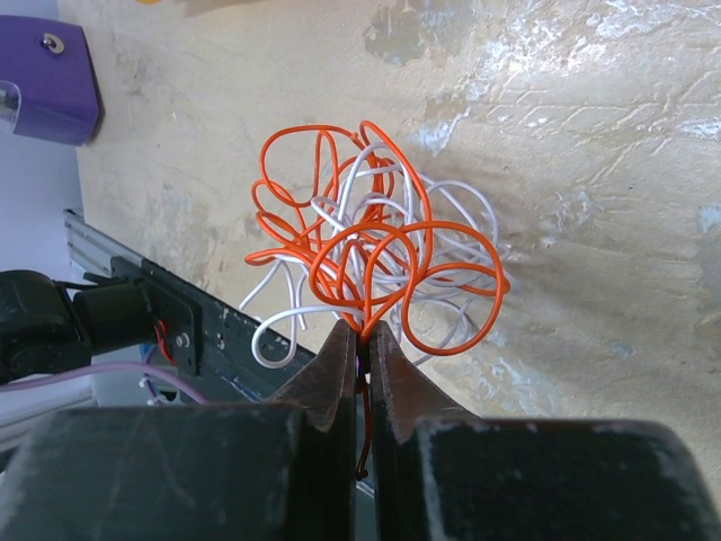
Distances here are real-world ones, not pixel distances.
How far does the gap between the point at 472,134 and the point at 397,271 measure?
6.8cm

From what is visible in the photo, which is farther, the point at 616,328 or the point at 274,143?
the point at 274,143

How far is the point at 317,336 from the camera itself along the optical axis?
28.7cm

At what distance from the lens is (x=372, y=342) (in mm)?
120

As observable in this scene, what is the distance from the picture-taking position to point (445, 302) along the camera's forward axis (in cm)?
20.8

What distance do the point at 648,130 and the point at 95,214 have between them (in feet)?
1.968

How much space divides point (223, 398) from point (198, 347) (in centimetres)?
5.2

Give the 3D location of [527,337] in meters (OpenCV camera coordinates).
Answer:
(0.067, 0.026, 0.188)

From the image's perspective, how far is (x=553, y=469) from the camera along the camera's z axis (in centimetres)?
3.1

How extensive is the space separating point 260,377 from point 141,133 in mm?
262

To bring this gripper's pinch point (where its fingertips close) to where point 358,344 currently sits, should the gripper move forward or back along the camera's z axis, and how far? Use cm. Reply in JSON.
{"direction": "back", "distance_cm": 2.4}

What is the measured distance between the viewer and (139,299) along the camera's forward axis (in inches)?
16.69

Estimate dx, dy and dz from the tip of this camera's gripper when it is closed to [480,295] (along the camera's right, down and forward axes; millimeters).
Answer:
(51, -10, 48)

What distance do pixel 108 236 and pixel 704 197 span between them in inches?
22.83

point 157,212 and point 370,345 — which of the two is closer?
point 370,345

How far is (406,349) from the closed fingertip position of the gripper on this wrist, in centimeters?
9.2

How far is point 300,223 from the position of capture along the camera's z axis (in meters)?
0.259

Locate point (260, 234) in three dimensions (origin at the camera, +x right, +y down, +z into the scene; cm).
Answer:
(-7.6, -3.0, 31.0)

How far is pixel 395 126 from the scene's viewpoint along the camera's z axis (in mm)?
215

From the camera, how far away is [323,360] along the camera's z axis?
105mm

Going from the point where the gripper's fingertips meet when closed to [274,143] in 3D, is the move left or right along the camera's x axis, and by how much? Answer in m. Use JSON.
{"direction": "left", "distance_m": 0.059}

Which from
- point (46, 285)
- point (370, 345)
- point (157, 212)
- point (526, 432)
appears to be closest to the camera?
point (526, 432)

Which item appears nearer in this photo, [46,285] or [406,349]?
[406,349]

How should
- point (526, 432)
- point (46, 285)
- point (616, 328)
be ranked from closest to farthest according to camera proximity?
point (526, 432)
point (616, 328)
point (46, 285)

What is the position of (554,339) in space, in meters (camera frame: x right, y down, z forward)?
(0.075, 0.025, 0.180)

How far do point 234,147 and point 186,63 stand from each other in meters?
0.088

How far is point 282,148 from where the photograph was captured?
0.906 ft
